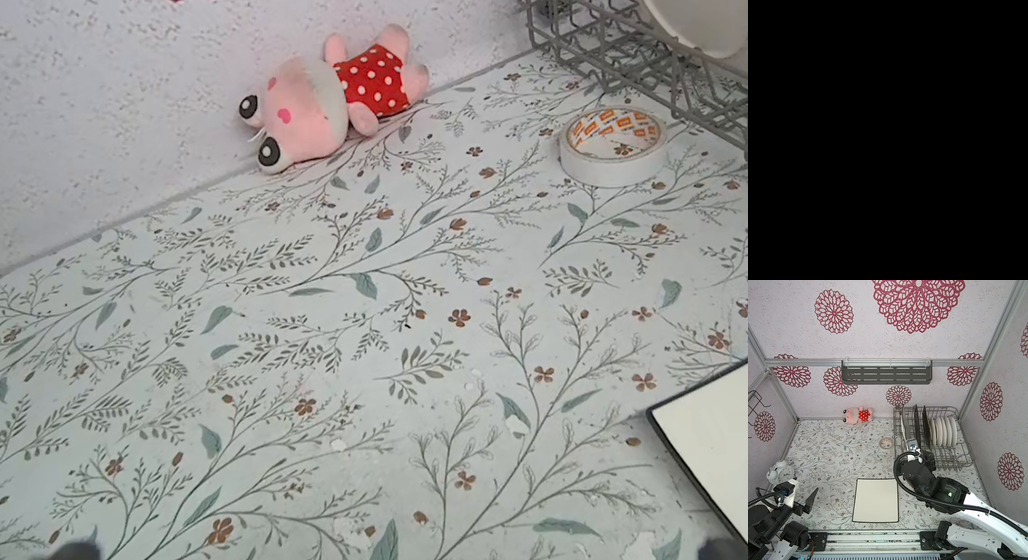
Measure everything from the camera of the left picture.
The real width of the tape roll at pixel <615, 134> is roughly 8.9 centimeters.
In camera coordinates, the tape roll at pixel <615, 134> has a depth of 57.1 centimeters.
